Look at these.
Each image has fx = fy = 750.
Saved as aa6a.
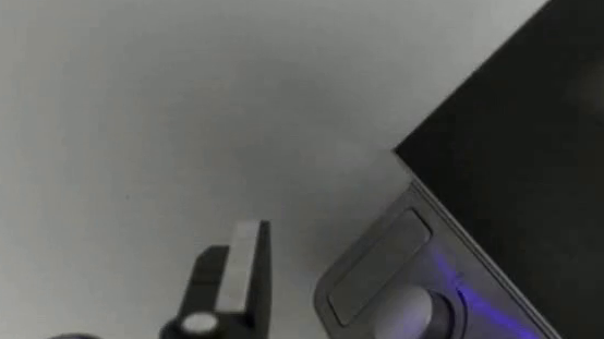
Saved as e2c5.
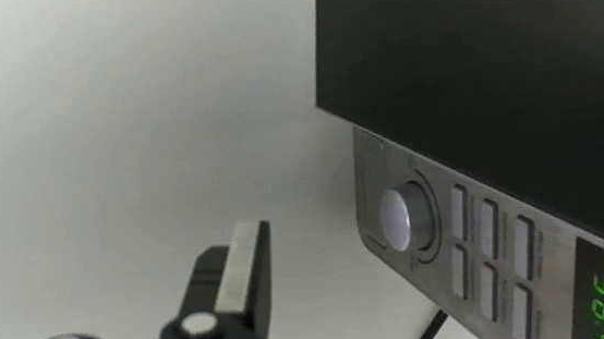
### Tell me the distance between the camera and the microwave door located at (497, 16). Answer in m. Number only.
0.247

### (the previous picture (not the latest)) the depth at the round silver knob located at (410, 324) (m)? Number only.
0.293

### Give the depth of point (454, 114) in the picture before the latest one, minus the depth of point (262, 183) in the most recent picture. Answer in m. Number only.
-0.068

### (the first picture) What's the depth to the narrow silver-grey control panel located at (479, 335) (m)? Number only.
0.278

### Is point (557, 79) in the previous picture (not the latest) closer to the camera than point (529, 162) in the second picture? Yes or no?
No.

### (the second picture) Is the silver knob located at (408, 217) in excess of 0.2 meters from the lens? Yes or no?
Yes.

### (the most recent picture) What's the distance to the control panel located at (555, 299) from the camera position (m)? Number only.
0.262

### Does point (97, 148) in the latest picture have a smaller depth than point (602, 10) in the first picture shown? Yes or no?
No.

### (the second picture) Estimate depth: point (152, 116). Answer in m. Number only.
0.385

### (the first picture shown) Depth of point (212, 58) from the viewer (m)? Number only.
0.320

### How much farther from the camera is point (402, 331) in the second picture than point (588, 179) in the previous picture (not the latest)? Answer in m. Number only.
0.199

